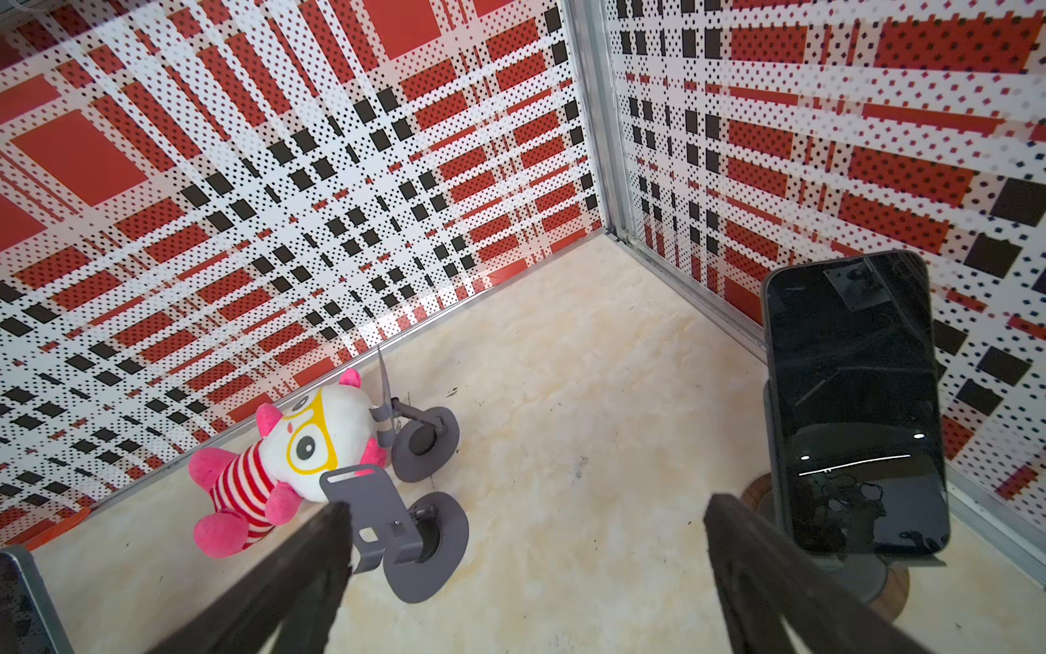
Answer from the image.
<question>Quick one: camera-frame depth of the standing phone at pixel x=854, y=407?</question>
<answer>19 cm.</answer>
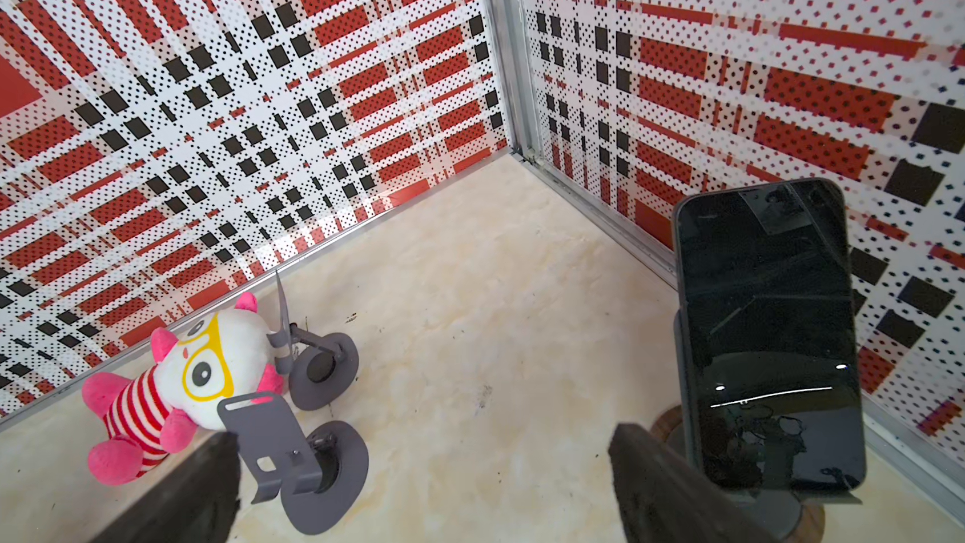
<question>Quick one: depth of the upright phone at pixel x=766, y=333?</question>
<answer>19 cm.</answer>
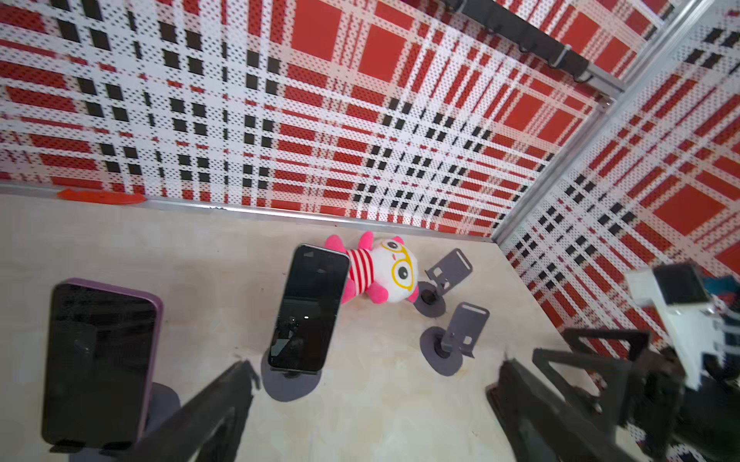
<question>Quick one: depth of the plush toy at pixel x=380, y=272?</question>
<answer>47 cm.</answer>
